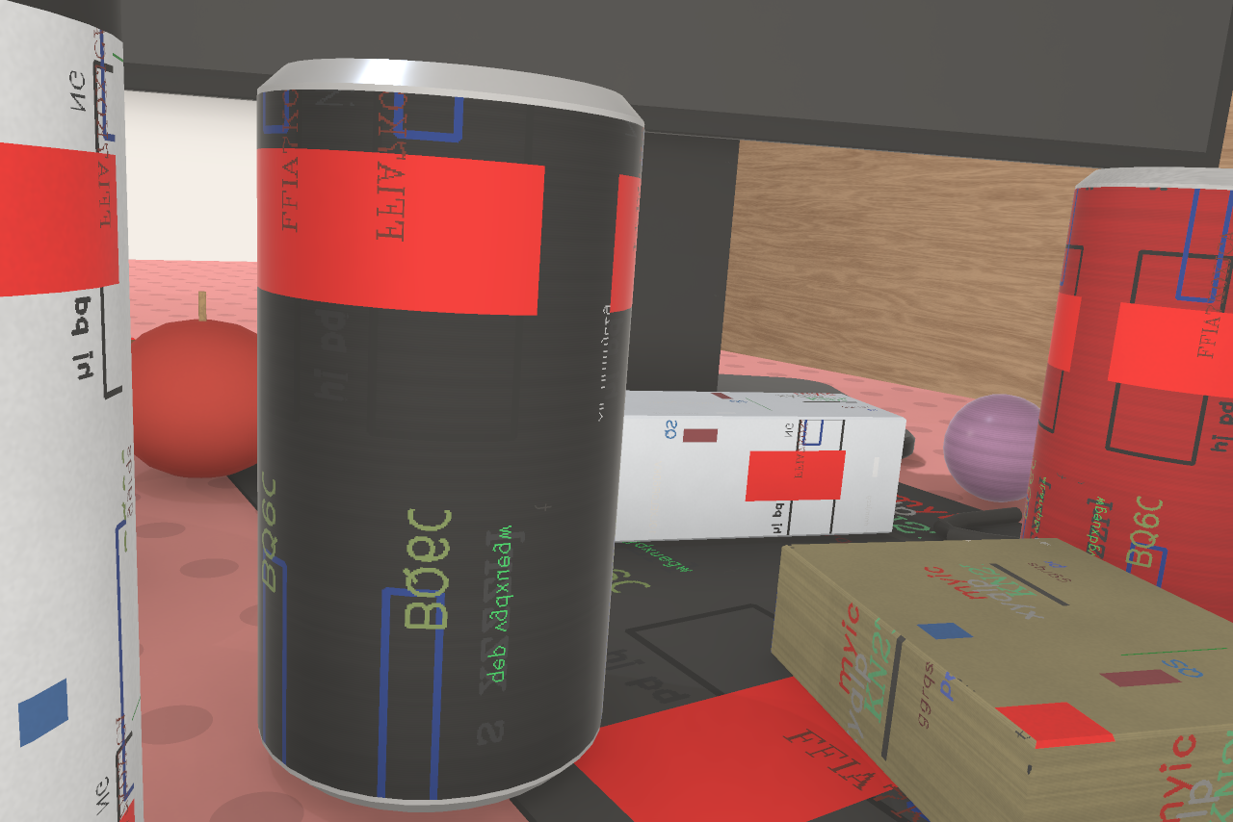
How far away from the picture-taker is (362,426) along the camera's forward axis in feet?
0.499

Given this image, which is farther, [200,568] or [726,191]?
[726,191]

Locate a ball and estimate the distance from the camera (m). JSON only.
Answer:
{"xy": [992, 447], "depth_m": 0.374}

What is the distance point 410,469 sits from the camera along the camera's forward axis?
152 millimetres

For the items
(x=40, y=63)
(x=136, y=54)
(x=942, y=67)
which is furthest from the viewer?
(x=942, y=67)

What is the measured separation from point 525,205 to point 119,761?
0.297ft

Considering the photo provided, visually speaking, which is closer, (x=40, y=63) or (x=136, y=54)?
(x=40, y=63)

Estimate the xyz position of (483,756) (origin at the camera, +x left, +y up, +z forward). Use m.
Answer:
(0.022, -0.058, 0.165)

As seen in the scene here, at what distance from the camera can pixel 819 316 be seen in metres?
4.325

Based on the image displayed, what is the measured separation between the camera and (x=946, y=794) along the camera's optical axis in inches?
6.72

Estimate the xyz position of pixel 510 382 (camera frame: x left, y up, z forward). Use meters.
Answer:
(0.016, 0.004, 0.153)

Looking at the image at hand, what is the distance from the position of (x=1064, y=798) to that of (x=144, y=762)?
0.158 m

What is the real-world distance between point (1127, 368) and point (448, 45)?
13.71 inches

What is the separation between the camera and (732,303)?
4950mm

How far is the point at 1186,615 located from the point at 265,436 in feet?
0.611

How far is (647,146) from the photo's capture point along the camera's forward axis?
499mm

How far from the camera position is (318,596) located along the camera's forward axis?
0.160 metres

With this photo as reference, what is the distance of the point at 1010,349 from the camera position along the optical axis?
338.2 centimetres
